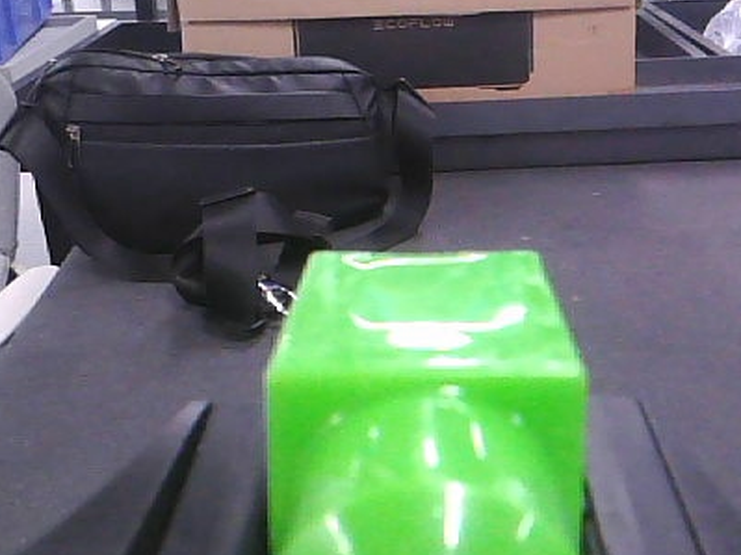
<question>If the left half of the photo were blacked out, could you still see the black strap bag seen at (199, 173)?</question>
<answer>no</answer>
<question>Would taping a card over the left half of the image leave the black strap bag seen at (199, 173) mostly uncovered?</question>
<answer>no</answer>
